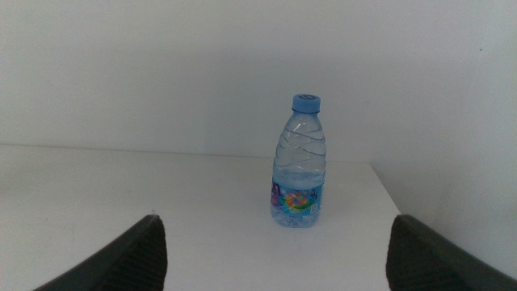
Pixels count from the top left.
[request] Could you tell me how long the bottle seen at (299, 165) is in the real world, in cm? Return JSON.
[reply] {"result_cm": 16.5}
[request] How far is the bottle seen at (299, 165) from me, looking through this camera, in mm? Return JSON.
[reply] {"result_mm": 436}
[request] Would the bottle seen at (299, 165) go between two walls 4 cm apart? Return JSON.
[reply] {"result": false}
